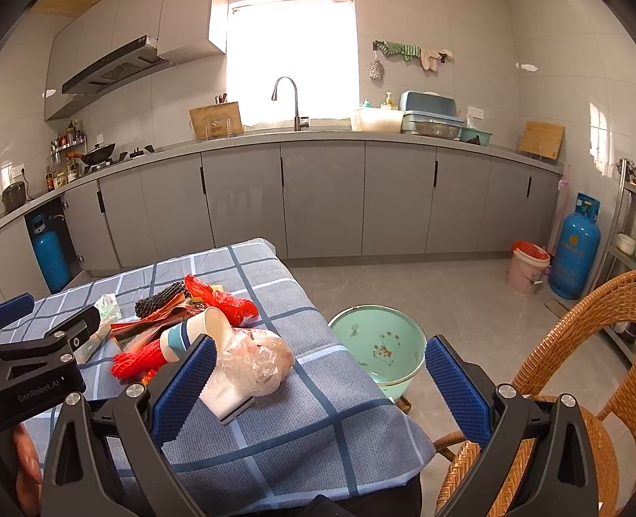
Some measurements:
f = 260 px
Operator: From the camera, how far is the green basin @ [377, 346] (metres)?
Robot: 0.62 m
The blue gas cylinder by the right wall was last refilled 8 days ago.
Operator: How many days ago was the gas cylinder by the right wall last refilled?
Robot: It was last refilled 8 days ago.
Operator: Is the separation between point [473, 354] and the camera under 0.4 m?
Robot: no
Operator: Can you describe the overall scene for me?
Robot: This is a kitchen with a long run of grey cabinets beneath a bright window, with a sink and cooking area along the counter. In the foreground, a table with a checked cloth holds a messy pile of wrappers, a paper cup and plastic bags. Black gripper arms with blue pads reach in from the bottom of the view.
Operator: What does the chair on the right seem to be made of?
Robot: Woven wicker or rattan
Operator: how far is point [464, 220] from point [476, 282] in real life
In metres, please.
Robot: 0.38 m
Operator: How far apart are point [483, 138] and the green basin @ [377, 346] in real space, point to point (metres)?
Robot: 1.55 m
